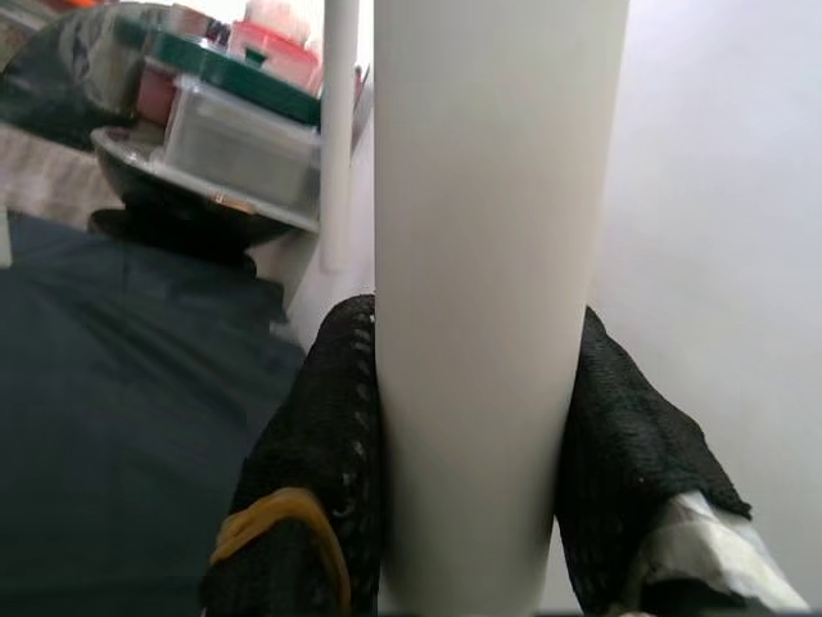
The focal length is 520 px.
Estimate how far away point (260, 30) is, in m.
0.830
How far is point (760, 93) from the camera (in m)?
0.315
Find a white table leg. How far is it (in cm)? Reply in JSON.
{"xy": [496, 256], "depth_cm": 5.8}
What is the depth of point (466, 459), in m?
0.064
